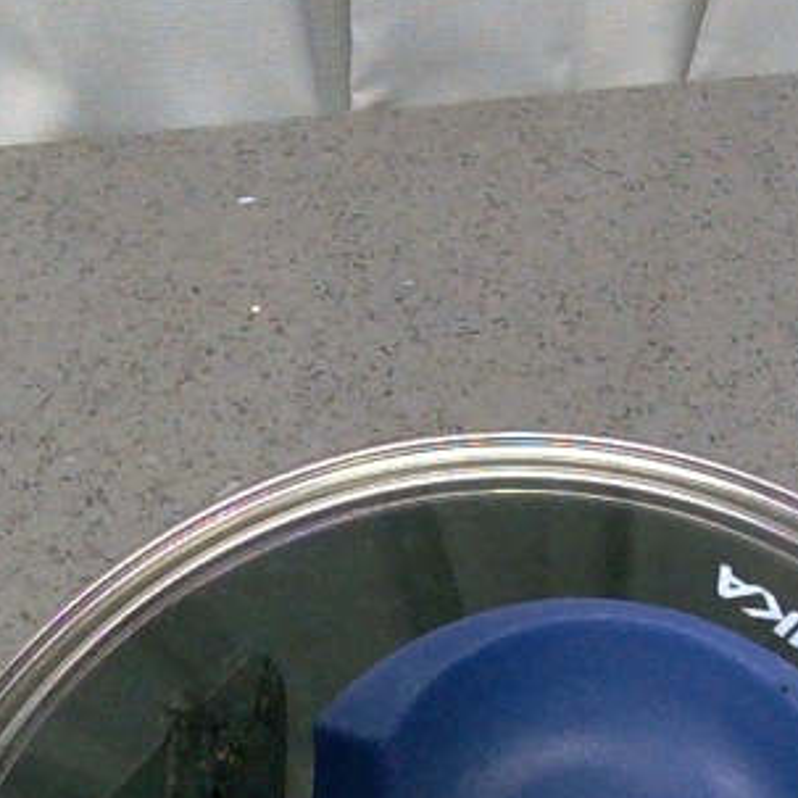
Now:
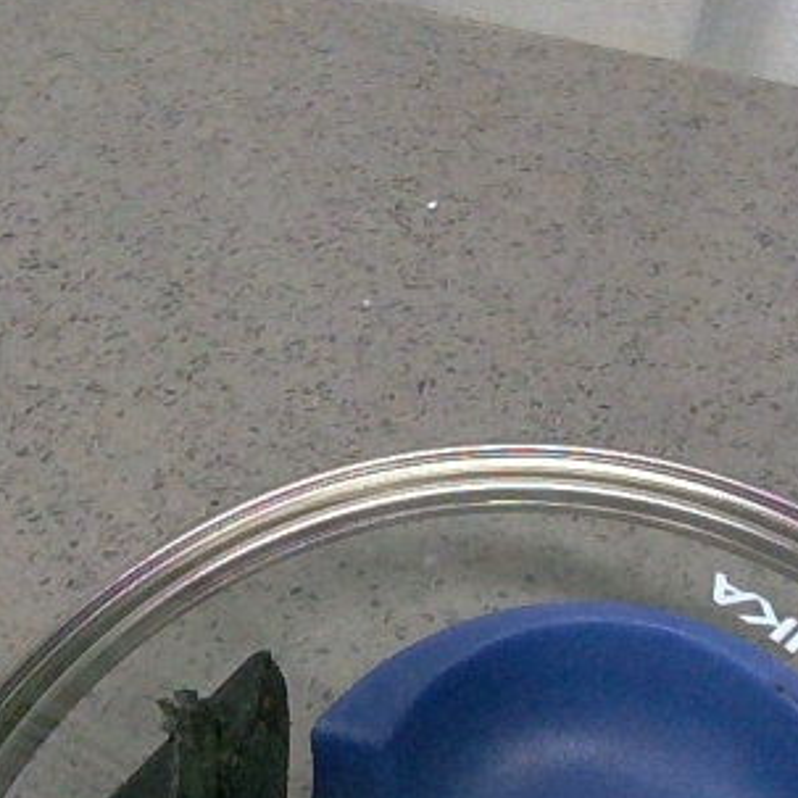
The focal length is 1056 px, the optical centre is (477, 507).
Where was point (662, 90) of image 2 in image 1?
out of view
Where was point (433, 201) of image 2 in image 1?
out of view
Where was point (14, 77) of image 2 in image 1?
out of view
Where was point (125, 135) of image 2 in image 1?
out of view
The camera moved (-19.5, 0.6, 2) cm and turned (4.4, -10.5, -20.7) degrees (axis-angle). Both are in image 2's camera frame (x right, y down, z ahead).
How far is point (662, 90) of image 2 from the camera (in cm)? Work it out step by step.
Match in image 1: out of view, so can't triangulate
Depth by eye ≈ 35.0 cm
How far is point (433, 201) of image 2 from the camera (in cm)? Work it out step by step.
Match in image 1: out of view, so can't triangulate
Depth by eye ≈ 30.1 cm
